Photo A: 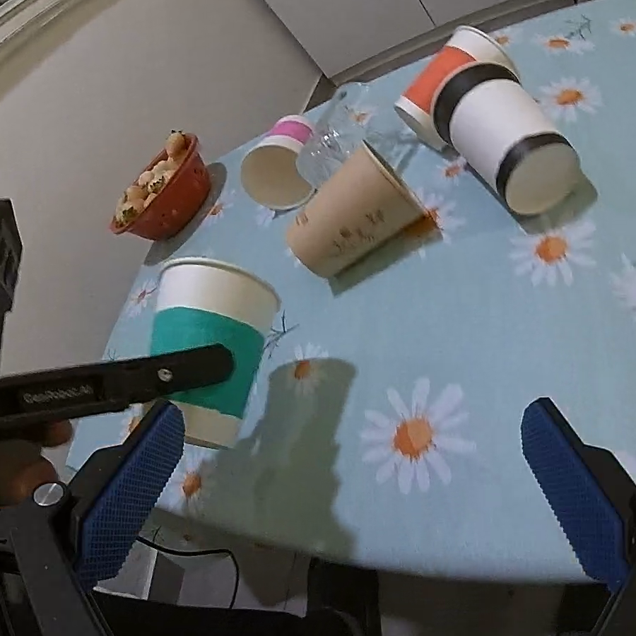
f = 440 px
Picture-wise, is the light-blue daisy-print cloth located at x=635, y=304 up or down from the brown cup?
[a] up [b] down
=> [b]
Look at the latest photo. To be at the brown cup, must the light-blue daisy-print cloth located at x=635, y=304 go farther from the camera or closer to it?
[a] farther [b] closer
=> [a]
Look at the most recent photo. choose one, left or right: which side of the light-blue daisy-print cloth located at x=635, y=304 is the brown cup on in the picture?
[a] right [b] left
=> [b]
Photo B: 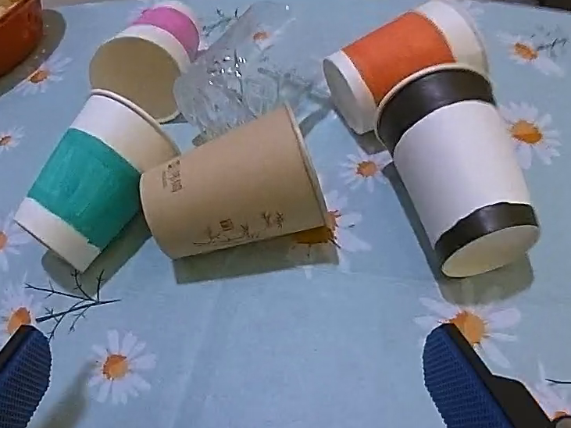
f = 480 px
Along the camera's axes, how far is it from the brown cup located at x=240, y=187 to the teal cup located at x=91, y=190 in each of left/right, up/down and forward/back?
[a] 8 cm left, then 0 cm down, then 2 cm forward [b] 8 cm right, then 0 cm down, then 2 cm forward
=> [a]
